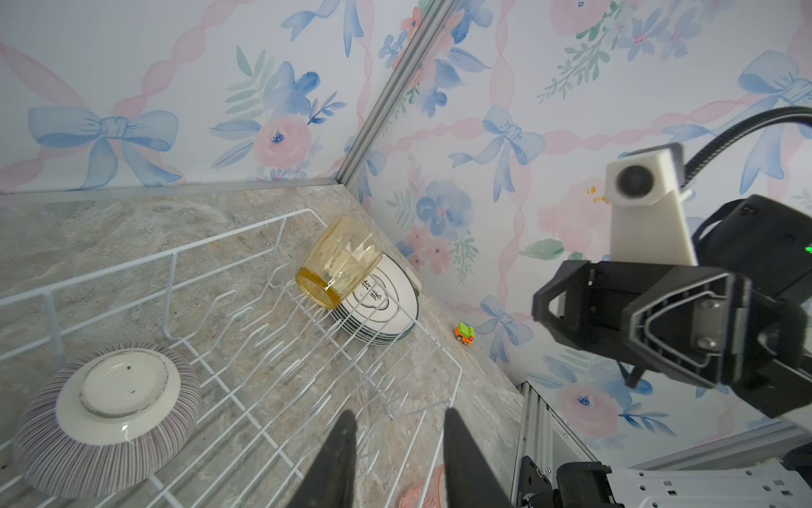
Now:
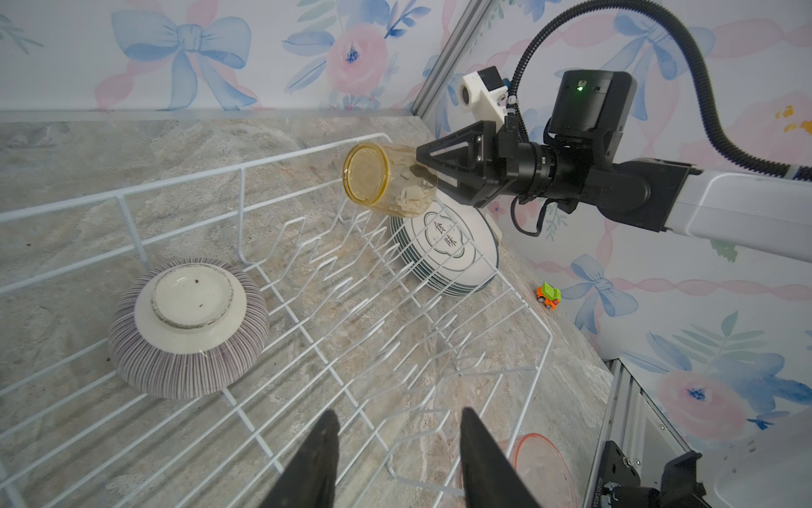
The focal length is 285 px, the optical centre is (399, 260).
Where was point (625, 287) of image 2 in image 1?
[521, 319]
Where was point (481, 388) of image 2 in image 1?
[411, 428]
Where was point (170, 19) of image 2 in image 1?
[94, 113]
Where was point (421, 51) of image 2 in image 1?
[341, 133]
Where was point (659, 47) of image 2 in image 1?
[513, 143]
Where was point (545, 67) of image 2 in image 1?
[440, 151]
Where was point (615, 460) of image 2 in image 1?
[530, 473]
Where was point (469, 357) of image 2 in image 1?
[397, 400]
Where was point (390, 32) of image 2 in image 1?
[312, 120]
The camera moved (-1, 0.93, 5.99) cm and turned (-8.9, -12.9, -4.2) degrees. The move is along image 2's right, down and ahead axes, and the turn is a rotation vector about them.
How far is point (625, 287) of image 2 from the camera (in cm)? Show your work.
Match in image 1: (521, 319)
Lens distortion: small
With the camera's turn undone = (521, 319) rotated by (8.9, 12.9, 4.2) degrees = (599, 291)
Disparity in x = 599 - 625 = -26 px
Pixels from centre = 599 - 399 = 200 px
Depth = (focal length * move right - pixels from centre * move ahead) / disparity = (285 * (-1) - 200 * 5.99) / (-26) = (-285 - 1198) / (-26) = -1483 / (-26) = 57.0 cm
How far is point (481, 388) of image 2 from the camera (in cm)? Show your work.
Match in image 1: (411, 428)
Lens distortion: small, but non-square pixels can throw off triangulation
Depth ~ 40.6 cm
